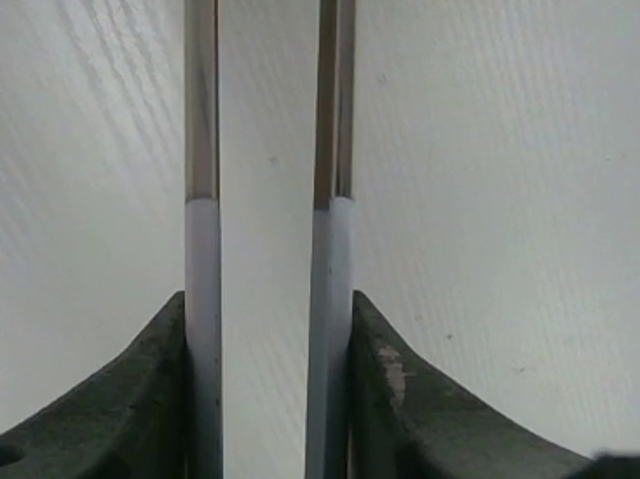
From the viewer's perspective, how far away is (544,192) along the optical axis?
0.266 m

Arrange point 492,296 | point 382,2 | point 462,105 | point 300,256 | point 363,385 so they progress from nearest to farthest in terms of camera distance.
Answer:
point 363,385 → point 382,2 → point 462,105 → point 300,256 → point 492,296

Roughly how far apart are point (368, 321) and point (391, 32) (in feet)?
0.433

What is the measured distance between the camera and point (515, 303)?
29.1 cm

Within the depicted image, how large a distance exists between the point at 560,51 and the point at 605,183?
0.054m

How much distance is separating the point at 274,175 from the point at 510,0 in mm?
91

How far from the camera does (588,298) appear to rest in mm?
294

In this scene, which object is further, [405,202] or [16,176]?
[405,202]

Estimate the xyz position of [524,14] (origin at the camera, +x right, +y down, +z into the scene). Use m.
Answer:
(0.062, -0.069, 0.230)

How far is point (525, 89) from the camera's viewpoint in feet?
0.800

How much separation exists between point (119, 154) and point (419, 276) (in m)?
0.115

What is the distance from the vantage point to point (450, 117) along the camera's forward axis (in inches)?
9.68

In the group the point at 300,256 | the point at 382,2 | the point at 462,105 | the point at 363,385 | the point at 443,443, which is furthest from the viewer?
the point at 300,256

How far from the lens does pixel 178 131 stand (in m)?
0.236

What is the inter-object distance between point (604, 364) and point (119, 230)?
0.657 feet

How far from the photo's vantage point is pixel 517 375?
1.019 ft

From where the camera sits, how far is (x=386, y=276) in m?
0.276

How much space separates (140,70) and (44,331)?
10.7 centimetres

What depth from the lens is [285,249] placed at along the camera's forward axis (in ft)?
0.866

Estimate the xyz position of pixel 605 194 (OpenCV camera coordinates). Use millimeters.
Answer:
(100, -16, 270)

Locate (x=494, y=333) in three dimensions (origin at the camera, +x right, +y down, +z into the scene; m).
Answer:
(0.067, 0.036, 0.297)

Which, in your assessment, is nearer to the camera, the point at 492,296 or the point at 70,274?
the point at 70,274

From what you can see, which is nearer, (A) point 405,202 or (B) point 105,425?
(B) point 105,425
